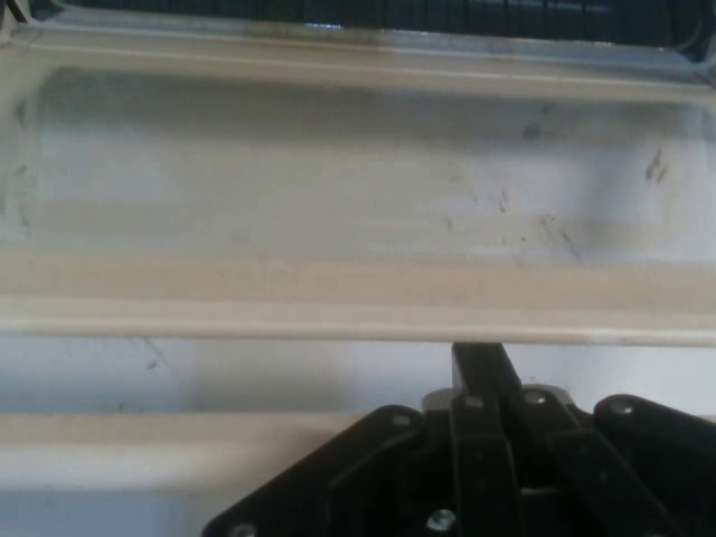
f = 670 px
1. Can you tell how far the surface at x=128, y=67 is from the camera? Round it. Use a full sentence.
The surface at x=128, y=67 sits 0.40 m from the camera.
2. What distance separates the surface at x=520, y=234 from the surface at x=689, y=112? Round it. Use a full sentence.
The distance separating the surface at x=520, y=234 and the surface at x=689, y=112 is roughly 0.14 m.
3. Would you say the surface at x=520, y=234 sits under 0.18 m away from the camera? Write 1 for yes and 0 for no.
0
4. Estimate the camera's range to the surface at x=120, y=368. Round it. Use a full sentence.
The depth of the surface at x=120, y=368 is 0.35 m.
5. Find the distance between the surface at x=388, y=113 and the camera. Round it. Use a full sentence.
The surface at x=388, y=113 is at a depth of 0.41 m.
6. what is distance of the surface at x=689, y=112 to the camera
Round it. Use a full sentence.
Relative to the camera, the surface at x=689, y=112 sits at a depth of 0.43 m.
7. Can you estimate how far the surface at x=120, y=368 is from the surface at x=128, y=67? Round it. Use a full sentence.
The segment joining the surface at x=128, y=67 and the surface at x=120, y=368 has a length of 0.18 m.
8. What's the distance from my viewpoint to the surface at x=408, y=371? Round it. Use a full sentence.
The camera depth at the surface at x=408, y=371 is 0.37 m.
